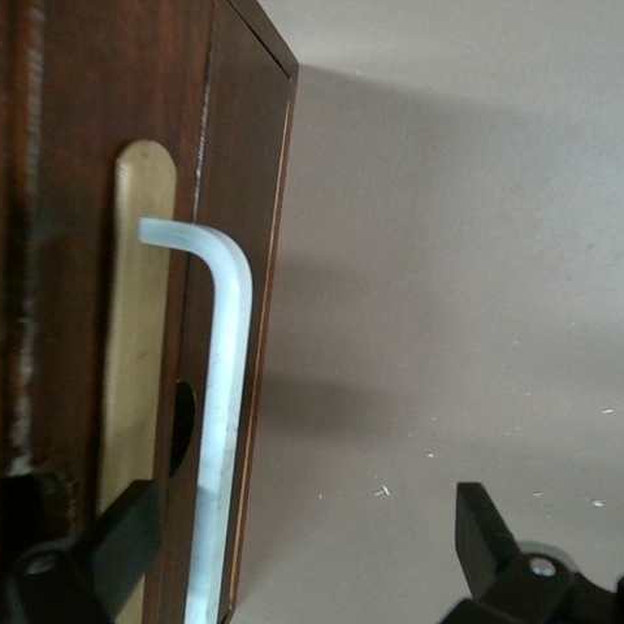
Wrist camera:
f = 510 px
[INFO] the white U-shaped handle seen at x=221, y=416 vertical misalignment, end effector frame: Up: 34 mm
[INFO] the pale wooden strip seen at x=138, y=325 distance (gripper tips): 79 mm
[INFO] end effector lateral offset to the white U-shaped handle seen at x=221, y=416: Left: 24 mm
